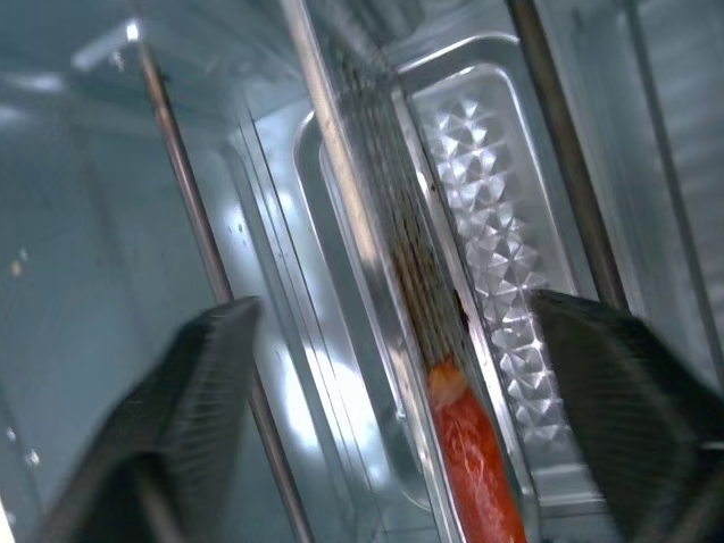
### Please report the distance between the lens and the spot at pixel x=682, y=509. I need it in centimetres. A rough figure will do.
6

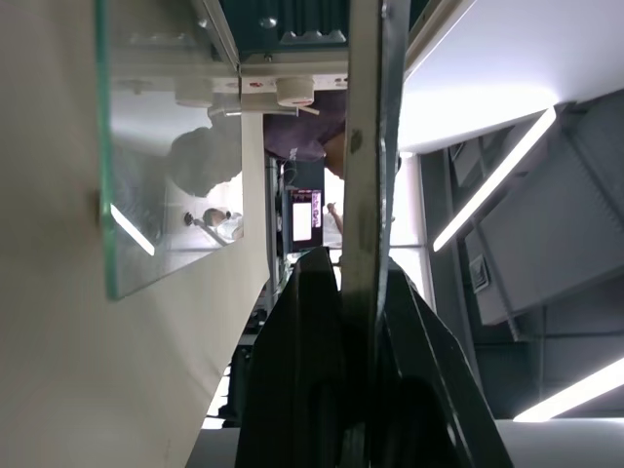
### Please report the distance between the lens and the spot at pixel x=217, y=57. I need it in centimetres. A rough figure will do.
29

